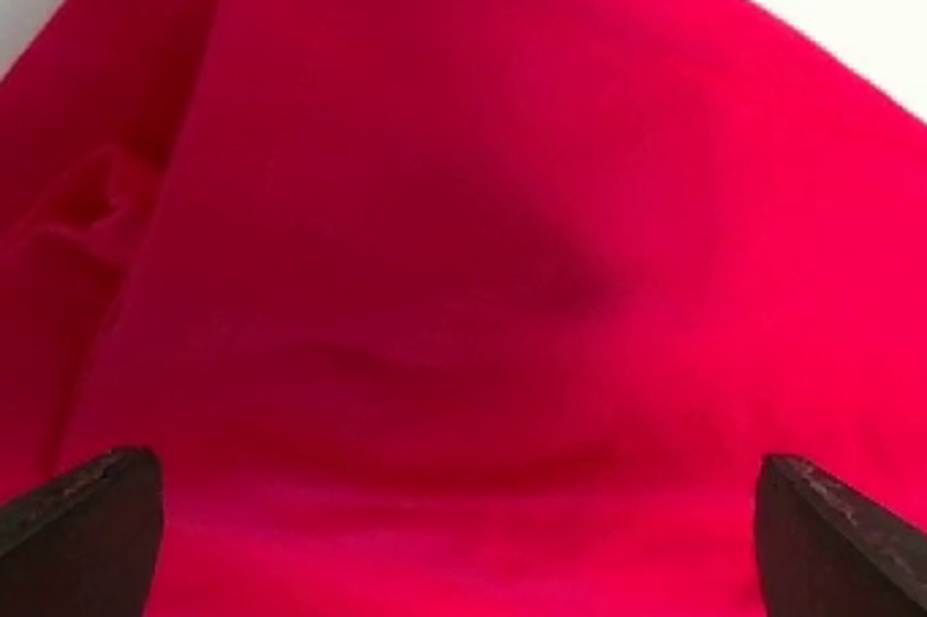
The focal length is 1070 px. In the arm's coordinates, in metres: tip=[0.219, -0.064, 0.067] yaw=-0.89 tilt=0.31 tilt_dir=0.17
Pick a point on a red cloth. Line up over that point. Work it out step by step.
Red cloth: pixel (392, 197)
Where the gripper would land: (416, 273)
Error right in the picture ≈ -0.004 m
Error up in the picture ≈ 0.016 m
Picture right, in the arm's axes = (cos(yaw), sin(yaw)) = (cos(-0.89), sin(-0.89)) = (0.629, -0.777)
Picture up, in the arm's axes = (-sin(yaw), cos(yaw)) = (0.777, 0.629)
Move = error right × picture right + error up × picture up = -0.004 × (0.629, -0.777) + 0.016 × (0.777, 0.629) = (0.010, 0.013) m
New position = tip + move = (0.219, -0.064) + (0.010, 0.013) = (0.229, -0.051) m
Distance to move = √(0.010² + 0.013²) = 0.016 m
Lined up to begin with (within 0.02 m)? 0.016 < 0.02, so yes
